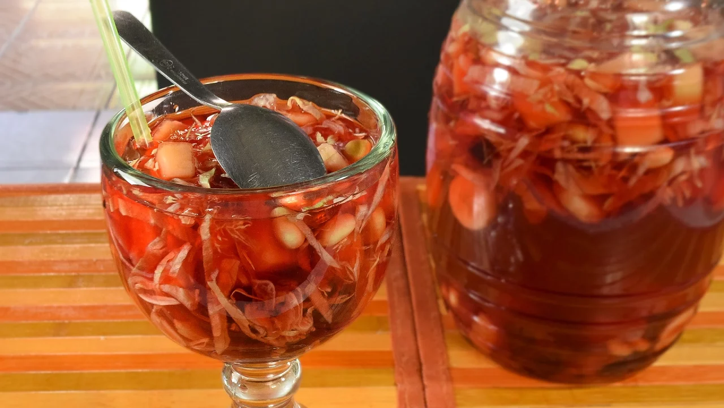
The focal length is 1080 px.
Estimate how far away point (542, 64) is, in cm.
46.2
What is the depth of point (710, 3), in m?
0.457
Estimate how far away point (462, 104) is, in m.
0.492
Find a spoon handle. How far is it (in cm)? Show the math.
Position in the image: (163, 59)
Edge pixels: (113, 13), (220, 110)
Size in pixels = √((220 − 113)² + (110 − 13)²) = 144 px
True size ≈ 6.0 cm
Distance from the camera = focal length × true size / size in pixels = 1080 × 6.0 / 144 = 45.0 cm
